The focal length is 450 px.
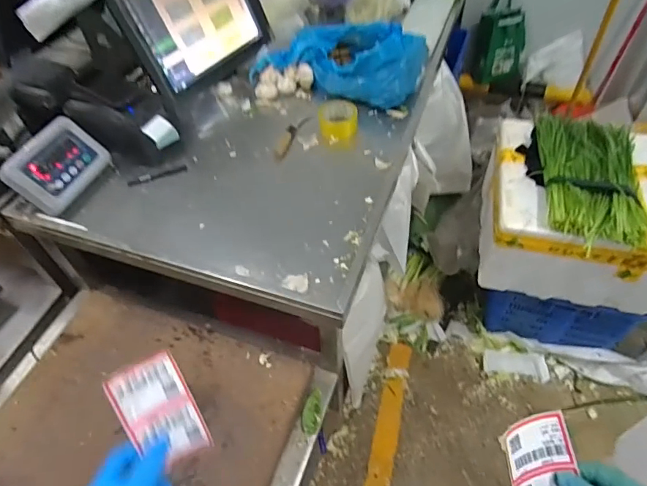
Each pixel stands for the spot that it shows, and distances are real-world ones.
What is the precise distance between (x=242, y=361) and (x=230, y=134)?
1.875ft

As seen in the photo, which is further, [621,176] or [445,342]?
[445,342]

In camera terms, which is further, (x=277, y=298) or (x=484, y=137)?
(x=484, y=137)

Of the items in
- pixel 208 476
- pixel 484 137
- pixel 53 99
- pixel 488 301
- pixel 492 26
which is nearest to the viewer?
pixel 208 476

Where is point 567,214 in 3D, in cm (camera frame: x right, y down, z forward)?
(57.4, -6.6, 106.5)

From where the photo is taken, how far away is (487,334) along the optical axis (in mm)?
1608

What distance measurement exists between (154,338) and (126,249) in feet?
0.771

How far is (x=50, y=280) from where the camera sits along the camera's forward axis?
4.047ft

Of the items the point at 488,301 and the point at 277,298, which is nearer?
the point at 277,298

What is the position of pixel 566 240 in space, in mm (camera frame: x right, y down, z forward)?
(593, -6, 1104)

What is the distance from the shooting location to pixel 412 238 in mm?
1686

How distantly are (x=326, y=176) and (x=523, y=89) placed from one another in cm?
166.7

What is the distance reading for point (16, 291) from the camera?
1.251m

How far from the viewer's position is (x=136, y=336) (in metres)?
1.048

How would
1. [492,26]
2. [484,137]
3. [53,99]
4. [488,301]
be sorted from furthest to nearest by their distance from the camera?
[492,26] → [484,137] → [488,301] → [53,99]

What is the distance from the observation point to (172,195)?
3.407ft

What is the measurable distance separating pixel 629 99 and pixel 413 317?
149.6cm

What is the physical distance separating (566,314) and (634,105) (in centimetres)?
129.2

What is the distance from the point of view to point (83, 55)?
1.372 metres

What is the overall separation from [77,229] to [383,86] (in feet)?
2.662

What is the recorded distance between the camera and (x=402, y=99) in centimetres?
117.8

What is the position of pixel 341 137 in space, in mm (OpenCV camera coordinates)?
(44, -261, 1124)

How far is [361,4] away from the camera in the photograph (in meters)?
1.405
